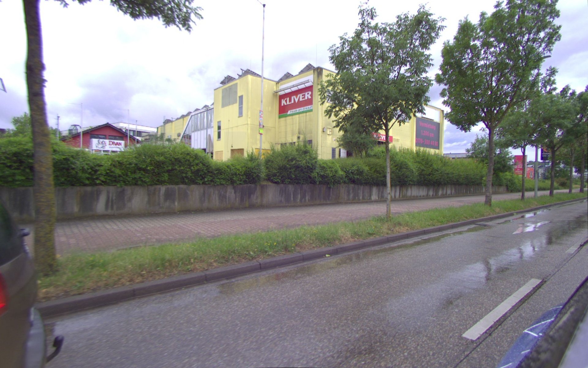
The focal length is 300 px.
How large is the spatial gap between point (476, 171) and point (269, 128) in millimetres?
20874

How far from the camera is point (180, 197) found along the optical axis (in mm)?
11021

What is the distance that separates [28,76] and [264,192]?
9921mm

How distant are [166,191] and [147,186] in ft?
2.14

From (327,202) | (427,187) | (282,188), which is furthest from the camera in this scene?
(427,187)

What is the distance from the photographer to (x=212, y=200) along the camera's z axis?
1183 centimetres

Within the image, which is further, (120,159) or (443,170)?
(443,170)

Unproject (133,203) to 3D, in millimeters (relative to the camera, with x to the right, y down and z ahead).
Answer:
(-5164, 726, 10041)

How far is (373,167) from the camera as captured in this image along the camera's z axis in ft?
59.6

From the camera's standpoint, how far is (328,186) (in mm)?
16086

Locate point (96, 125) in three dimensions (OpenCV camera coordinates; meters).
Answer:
(-30.21, -8.24, 47.57)

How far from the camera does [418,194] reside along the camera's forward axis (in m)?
22.2

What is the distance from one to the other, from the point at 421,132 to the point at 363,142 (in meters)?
27.2

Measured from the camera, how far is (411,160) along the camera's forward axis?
2052 centimetres

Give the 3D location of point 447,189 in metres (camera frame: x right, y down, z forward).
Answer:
(13.01, 0.73, 25.15)

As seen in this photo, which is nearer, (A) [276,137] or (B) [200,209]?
(B) [200,209]

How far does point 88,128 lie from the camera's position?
154ft

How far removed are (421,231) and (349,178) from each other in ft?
27.4

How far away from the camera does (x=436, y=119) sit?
4589 centimetres

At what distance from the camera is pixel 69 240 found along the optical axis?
6349mm

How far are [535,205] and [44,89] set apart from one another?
76.0 feet

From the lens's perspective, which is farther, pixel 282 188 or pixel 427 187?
pixel 427 187

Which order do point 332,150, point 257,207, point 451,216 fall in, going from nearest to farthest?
1. point 451,216
2. point 257,207
3. point 332,150
